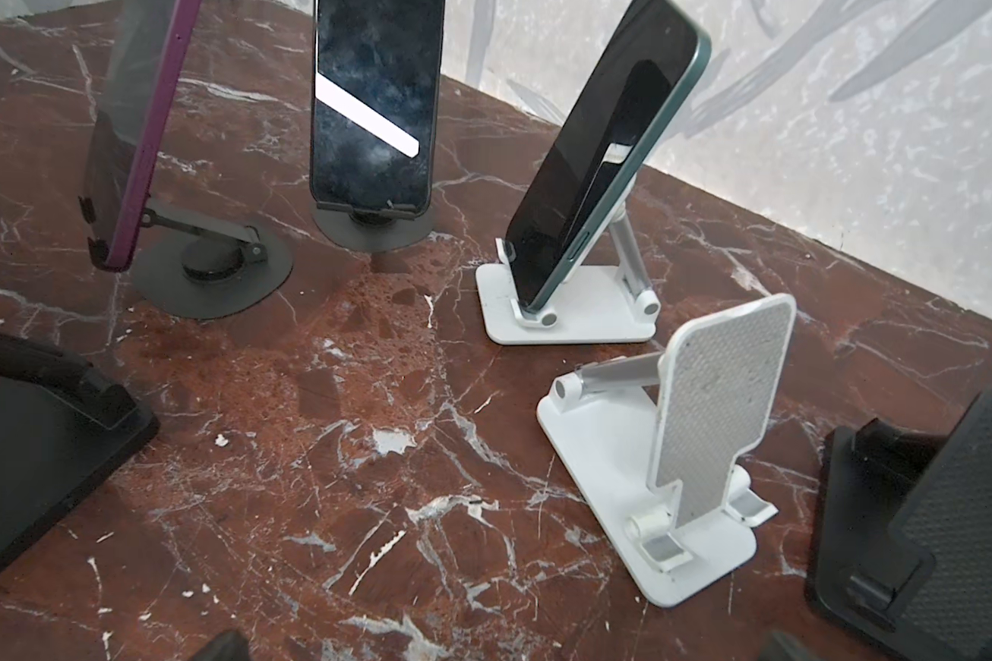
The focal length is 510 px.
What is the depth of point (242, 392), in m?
0.258
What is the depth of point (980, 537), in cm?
19.2
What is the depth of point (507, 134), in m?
0.479
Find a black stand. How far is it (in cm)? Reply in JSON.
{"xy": [214, 265], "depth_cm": 30.4}
